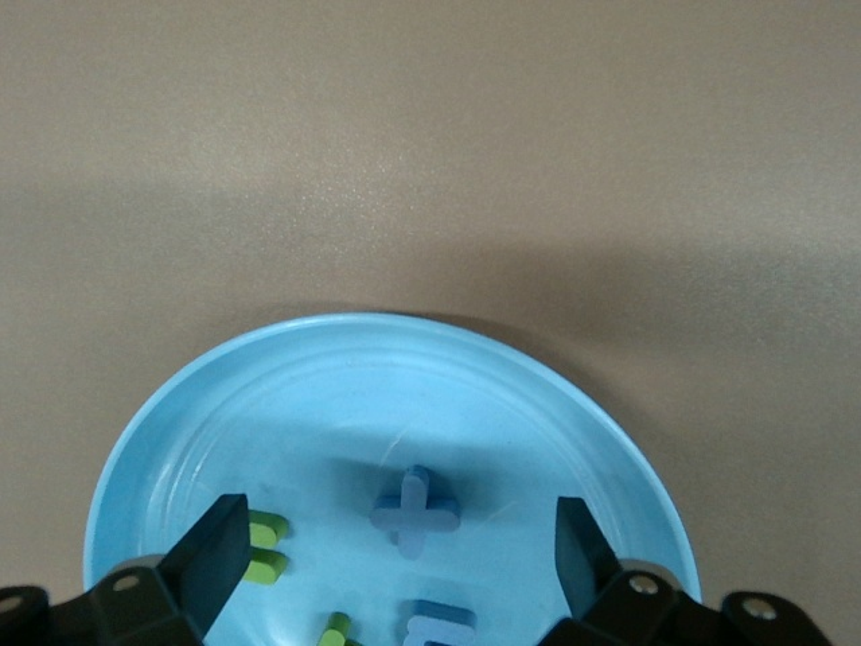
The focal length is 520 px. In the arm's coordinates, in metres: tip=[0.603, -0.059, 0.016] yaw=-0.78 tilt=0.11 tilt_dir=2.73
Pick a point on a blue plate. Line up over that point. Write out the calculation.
Blue plate: at (306, 416)
Going straight down, the gripper lands at: (406, 513)
Gap right in the picture ≈ -0.034 m
Gap up in the picture ≈ 0.031 m
Picture right, in the arm's axes = (cos(yaw), sin(yaw)) = (cos(-0.78), sin(-0.78)) = (0.711, -0.703)
Picture up, in the arm's axes = (-sin(yaw), cos(yaw)) = (0.703, 0.711)
Move = gap right × picture right + gap up × picture up = -0.034 × (0.711, -0.703) + 0.031 × (0.703, 0.711) = (-0.002, 0.046) m
Target = tip + move = (0.603, -0.059) + (-0.002, 0.046) = (0.601, -0.013) m
Distance to move = √((-0.002)² + 0.046²) = 0.046 m
Already lined up (within 0.02 m)? 0.046 ≥ 0.02, so no
